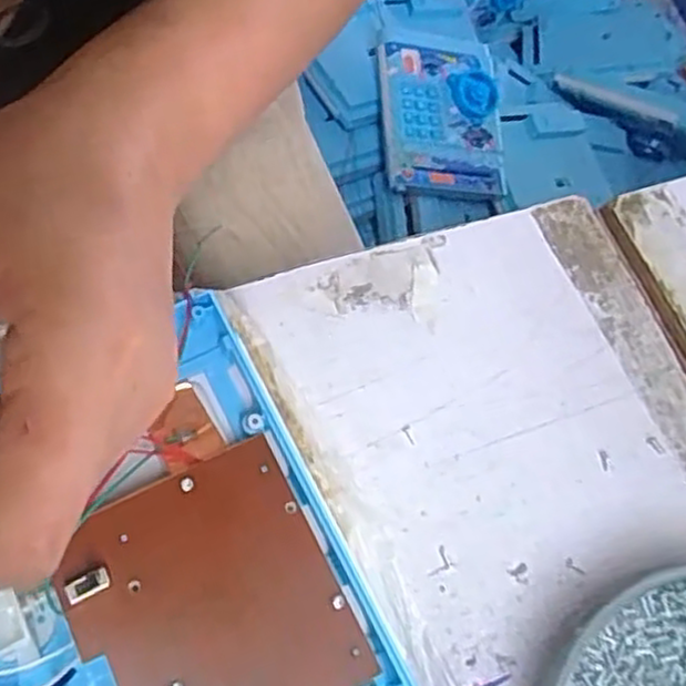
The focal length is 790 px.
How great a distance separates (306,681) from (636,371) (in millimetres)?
181

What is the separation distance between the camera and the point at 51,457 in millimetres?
146

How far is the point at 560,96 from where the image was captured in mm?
911

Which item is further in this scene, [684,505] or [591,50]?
[591,50]

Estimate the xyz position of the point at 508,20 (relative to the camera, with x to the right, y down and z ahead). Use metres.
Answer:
(0.210, -0.427, 1.039)

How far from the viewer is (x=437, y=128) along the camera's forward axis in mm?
756

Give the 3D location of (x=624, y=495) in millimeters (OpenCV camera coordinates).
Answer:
(97, 52, 318)

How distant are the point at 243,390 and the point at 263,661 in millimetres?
78

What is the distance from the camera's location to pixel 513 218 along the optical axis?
13.58 inches

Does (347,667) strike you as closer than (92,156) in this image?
No

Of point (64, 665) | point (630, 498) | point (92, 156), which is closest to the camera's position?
point (92, 156)

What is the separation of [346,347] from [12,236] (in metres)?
0.17

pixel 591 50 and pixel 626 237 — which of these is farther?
pixel 591 50

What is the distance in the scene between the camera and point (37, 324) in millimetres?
152

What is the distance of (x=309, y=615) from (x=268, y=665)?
0.057 ft

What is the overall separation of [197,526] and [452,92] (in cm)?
62.4

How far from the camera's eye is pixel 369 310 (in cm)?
31.7

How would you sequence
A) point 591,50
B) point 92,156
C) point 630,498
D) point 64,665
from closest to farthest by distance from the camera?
point 92,156 → point 64,665 → point 630,498 → point 591,50

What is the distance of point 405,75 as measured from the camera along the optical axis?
2.439ft

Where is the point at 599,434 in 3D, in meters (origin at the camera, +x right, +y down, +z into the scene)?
(0.091, 0.031, 0.324)

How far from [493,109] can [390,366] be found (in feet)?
1.78

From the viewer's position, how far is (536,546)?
30.3 cm

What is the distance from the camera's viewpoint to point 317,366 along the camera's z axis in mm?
306
